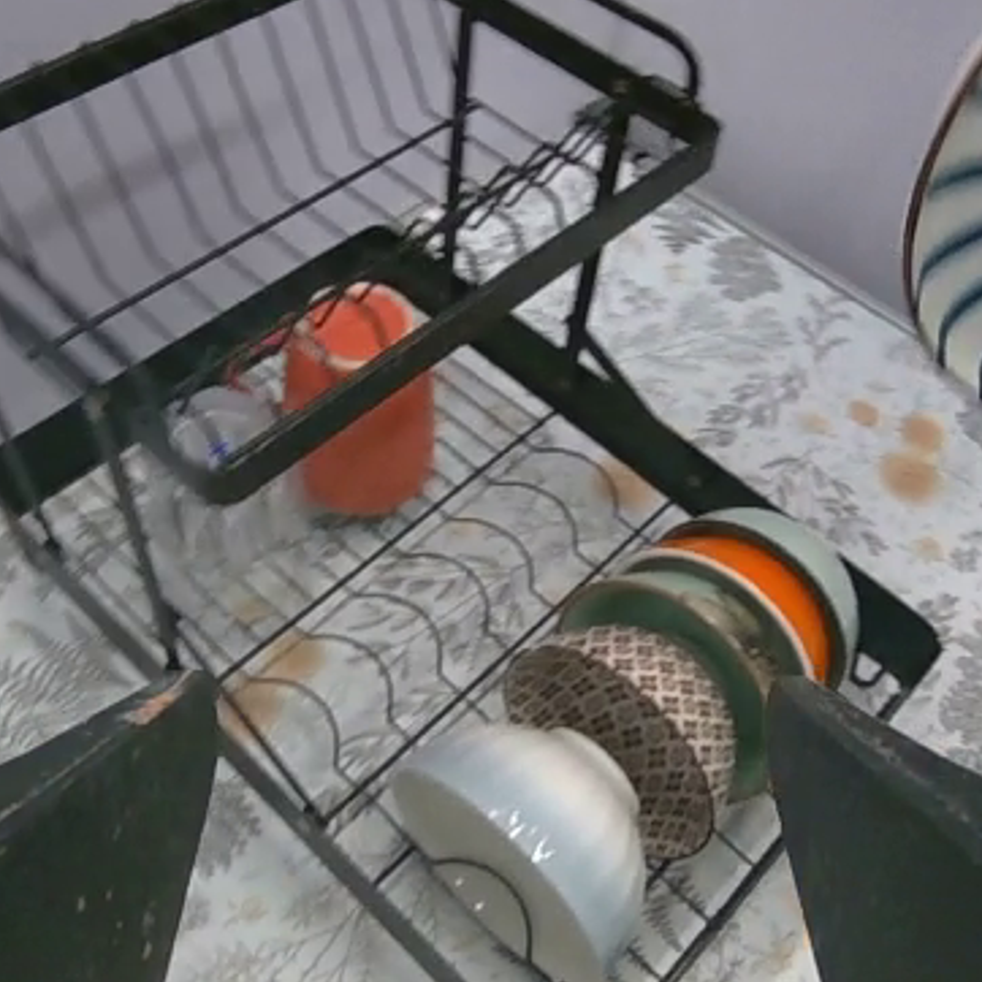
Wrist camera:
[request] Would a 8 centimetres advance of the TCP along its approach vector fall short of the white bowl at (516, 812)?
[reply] Yes.
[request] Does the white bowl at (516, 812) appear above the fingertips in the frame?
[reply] No.
